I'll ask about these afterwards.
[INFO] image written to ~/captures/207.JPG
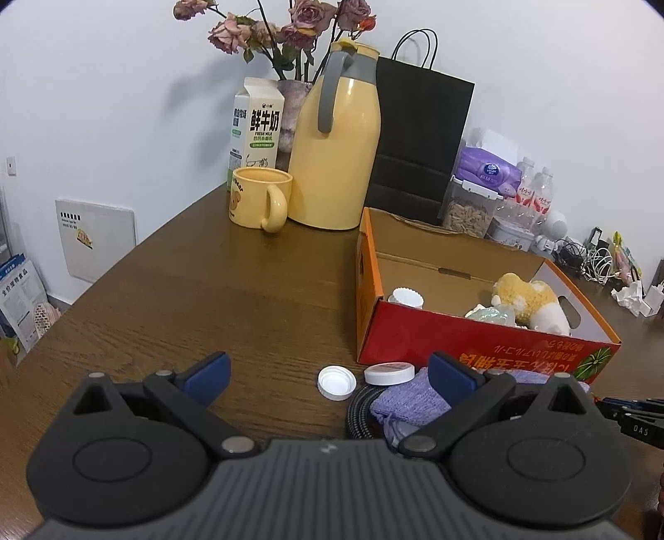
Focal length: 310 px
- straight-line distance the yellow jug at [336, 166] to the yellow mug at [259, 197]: 125 millimeters.
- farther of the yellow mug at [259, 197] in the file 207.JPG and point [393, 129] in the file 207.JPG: Point [393, 129] in the file 207.JPG.
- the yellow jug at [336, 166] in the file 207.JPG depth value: 449 millimeters.
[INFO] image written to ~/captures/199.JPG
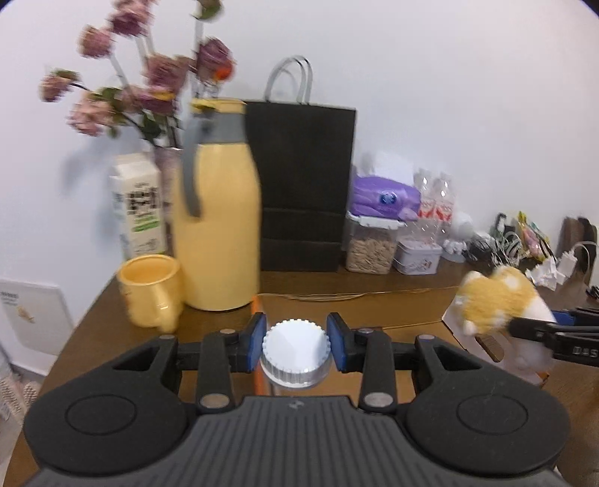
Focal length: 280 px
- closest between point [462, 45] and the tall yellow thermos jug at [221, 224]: The tall yellow thermos jug at [221, 224].
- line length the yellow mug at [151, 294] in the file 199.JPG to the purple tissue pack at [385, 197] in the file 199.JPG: 429 millimeters.
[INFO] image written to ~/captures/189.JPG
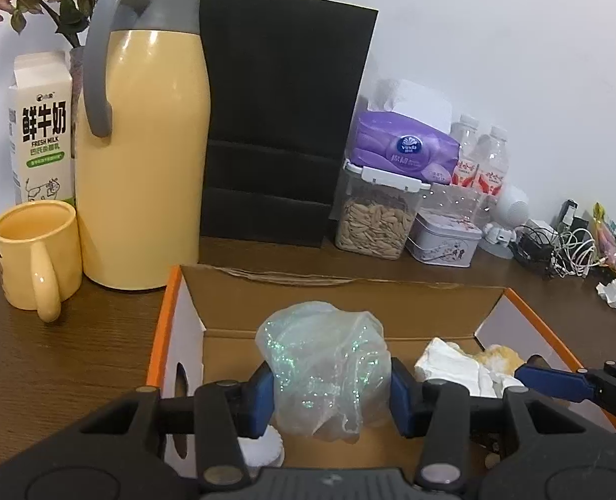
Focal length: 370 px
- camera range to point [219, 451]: 66 millimeters.
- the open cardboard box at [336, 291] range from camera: 316 millimeters.
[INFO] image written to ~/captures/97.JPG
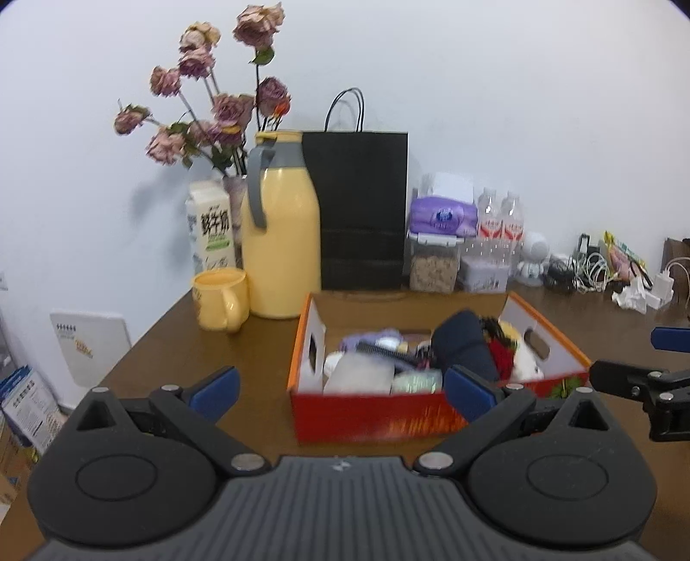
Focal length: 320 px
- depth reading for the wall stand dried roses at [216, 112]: 463 millimeters.
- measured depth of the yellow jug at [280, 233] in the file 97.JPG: 497 millimeters.
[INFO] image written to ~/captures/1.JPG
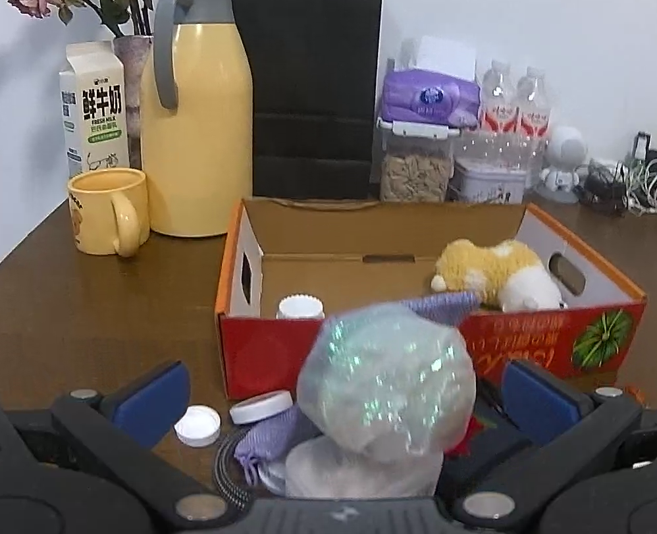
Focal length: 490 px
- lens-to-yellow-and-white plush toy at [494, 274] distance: 428 millimeters.
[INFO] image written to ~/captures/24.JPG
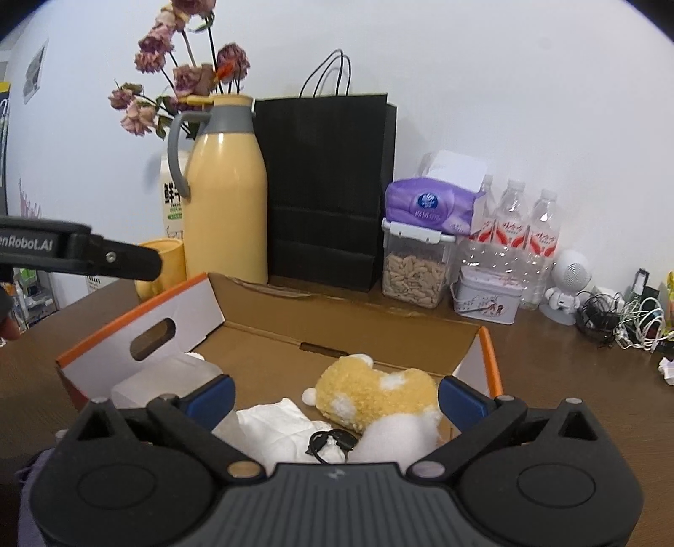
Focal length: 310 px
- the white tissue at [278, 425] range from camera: 235 millimeters.
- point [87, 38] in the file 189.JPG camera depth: 205 millimeters.
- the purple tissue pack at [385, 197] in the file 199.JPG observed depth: 502 millimeters.
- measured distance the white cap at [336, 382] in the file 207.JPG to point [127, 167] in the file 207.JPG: 868 millimeters.
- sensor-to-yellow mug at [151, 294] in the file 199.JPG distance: 337 millimeters.
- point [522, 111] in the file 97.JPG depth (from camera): 629 millimeters.
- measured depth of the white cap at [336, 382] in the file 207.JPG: 233 millimeters.
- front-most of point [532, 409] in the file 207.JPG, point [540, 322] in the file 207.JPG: Point [532, 409] in the file 207.JPG.
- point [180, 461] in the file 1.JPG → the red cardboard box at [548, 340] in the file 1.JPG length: 265 millimeters.
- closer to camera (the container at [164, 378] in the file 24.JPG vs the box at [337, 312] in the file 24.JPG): The container.
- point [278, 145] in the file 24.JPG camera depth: 490 millimeters.
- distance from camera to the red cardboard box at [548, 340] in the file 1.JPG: 332 millimeters.
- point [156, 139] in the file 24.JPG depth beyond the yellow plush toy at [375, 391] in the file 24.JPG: 444 millimeters.
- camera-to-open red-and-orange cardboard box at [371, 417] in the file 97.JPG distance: 272 millimeters.
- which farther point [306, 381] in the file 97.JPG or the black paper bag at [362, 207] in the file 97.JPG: The black paper bag at [362, 207] in the file 97.JPG.
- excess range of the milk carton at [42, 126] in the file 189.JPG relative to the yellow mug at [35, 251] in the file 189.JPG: 75 millimeters.
